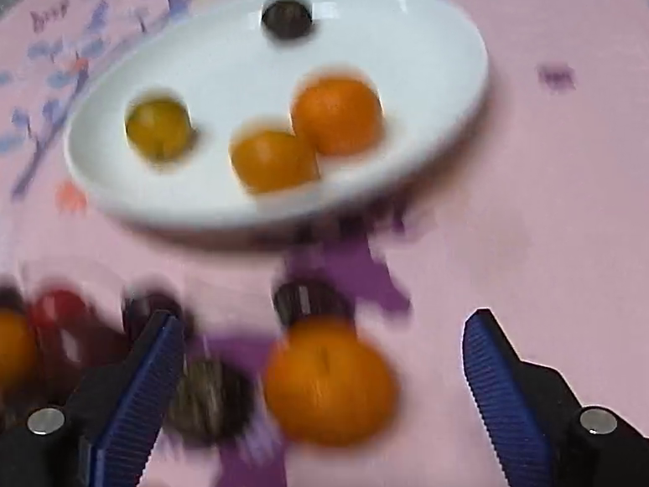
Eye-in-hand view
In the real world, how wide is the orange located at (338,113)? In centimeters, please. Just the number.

4.4

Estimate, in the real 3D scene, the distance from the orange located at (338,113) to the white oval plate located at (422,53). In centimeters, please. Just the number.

10.6

